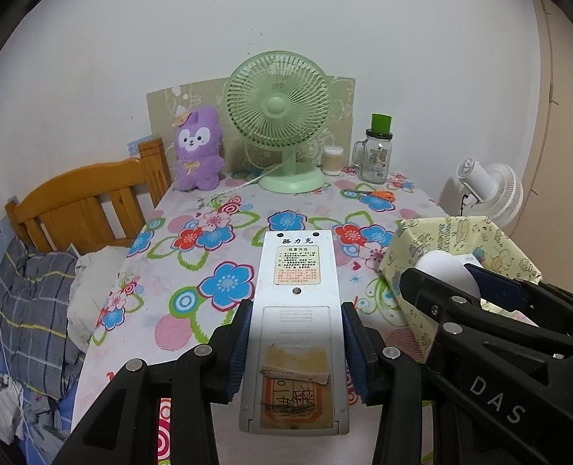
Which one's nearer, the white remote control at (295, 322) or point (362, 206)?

Pretty sure it's the white remote control at (295, 322).

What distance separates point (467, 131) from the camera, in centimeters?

I'd estimate 66.1 centimeters.

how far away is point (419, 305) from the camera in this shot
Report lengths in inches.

Its depth is about 3.8 inches.

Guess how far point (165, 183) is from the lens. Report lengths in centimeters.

I'd estimate 62.8 centimeters.

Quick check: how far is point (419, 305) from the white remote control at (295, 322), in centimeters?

I'd say 6.1 centimeters.

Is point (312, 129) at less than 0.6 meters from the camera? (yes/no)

yes

